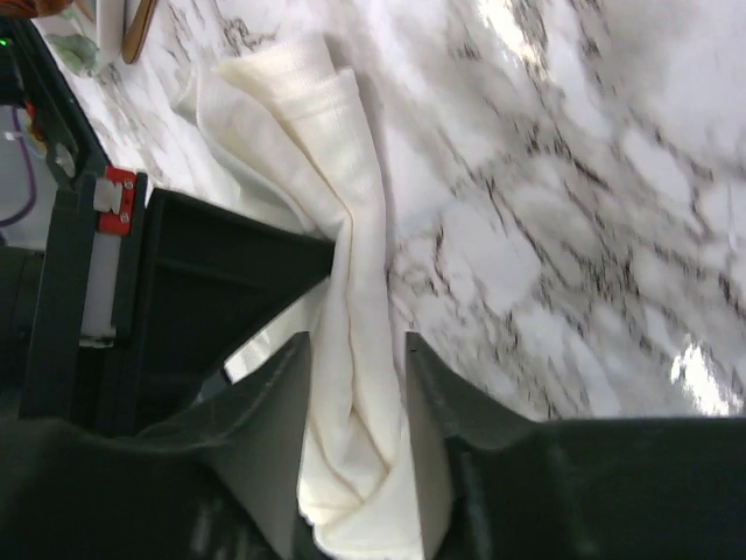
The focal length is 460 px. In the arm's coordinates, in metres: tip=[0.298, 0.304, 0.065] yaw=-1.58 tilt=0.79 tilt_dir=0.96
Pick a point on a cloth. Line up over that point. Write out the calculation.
Cloth: pixel (281, 117)
Where the gripper would land: (439, 289)
Error right in the picture ≈ -0.062 m
Error up in the picture ≈ 0.063 m
Picture right, in the arm's axes = (cos(yaw), sin(yaw)) = (cos(-1.58), sin(-1.58)) = (-0.009, -1.000)
Picture up, in the arm's axes = (-sin(yaw), cos(yaw)) = (1.000, -0.009)
Move = error right * picture right + error up * picture up = -0.062 * (-0.009, -1.000) + 0.063 * (1.000, -0.009) = (0.064, 0.061) m
New position = tip + move = (0.298, 0.304) + (0.064, 0.061) = (0.362, 0.365) m
Distance to move = sqrt(0.064^2 + 0.061^2) = 0.088 m
Lined up before the move (within 0.02 m)? 0.088 >= 0.02, so no
